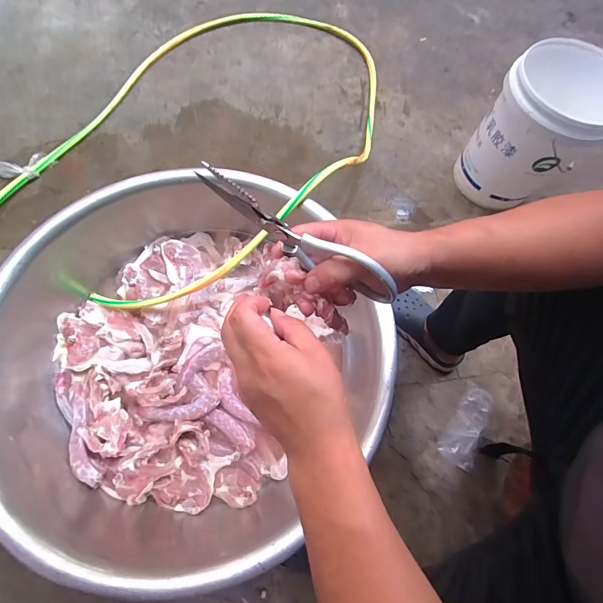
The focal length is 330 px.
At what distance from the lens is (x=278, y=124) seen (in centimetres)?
116.5

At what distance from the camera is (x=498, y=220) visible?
31.3 cm

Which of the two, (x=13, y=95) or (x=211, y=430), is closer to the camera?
(x=211, y=430)

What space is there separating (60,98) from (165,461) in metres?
1.387

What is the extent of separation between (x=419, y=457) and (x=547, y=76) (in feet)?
3.572

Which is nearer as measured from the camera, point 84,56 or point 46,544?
point 46,544

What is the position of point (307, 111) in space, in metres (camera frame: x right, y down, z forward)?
(0.023, -0.682, 1.179)

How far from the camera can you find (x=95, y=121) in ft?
3.799

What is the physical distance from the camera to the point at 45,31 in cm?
134.8

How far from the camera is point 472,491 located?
0.752 metres

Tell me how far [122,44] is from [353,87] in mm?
927

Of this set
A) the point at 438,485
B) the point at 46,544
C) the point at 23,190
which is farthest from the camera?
the point at 23,190

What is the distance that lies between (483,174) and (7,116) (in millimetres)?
1641

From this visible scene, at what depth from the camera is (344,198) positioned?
1049 millimetres

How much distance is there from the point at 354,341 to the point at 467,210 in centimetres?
66.6

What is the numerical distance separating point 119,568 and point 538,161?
4.213ft

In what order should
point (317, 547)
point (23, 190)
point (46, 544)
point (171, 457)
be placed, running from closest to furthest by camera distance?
point (317, 547)
point (46, 544)
point (171, 457)
point (23, 190)

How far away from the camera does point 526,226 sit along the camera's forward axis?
1.014 feet

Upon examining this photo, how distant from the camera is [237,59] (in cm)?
125.7

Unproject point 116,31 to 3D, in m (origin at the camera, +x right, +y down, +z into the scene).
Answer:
(-0.761, -1.114, 1.356)

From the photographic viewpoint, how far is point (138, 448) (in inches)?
27.04

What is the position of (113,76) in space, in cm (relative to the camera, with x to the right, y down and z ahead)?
(-71.3, -85.4, 124.8)

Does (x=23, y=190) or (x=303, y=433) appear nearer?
(x=303, y=433)
